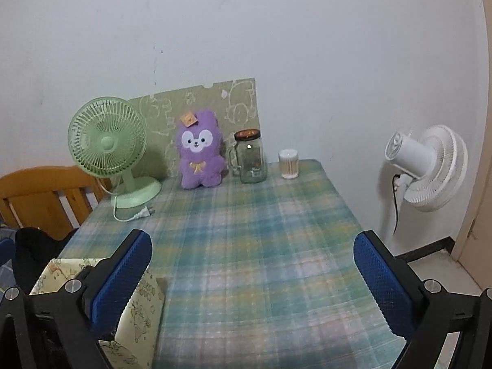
A lid slides in horizontally and hides the white floor fan only after hiding the purple plush. From which side of the image does it enter: left or right? Left.
If a robot misplaced the white floor fan onto the purple plush's location, which direction in the image fixes it, right or left? Right.
Were the photo reflected across its horizontal midline, where would the yellow patterned box at pixel (130, 352) end up, right or left? Left.
